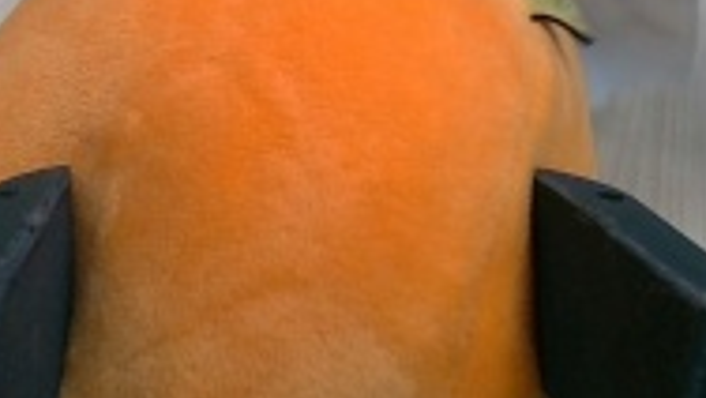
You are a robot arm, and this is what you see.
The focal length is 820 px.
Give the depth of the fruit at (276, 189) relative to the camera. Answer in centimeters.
8.5
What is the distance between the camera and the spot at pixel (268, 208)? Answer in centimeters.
8.4
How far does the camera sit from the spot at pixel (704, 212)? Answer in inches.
10.1
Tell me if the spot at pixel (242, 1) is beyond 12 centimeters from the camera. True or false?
False.
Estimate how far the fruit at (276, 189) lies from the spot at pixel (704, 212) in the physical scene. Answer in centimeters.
20.5
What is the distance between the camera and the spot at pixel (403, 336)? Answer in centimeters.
8.2
